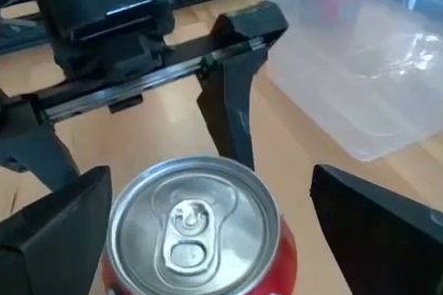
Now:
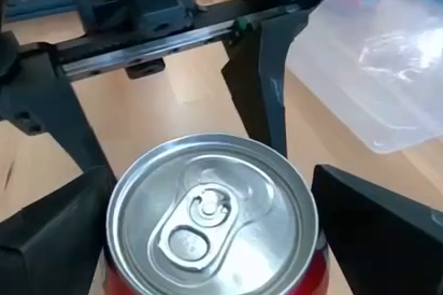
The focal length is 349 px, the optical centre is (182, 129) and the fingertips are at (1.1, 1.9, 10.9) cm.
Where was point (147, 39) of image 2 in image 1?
[121, 81]
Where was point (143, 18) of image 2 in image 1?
[113, 68]
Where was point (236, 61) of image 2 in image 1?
[206, 94]
